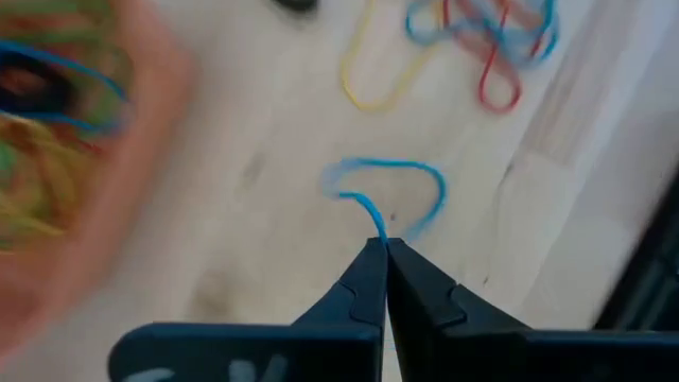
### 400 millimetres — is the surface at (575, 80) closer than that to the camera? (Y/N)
Y

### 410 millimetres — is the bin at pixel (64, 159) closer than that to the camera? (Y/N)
Y

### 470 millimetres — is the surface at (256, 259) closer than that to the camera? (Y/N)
Y

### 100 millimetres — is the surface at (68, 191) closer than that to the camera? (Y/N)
N

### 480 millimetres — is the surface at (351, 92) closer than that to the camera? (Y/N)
Y

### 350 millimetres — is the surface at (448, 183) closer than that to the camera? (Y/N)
Y

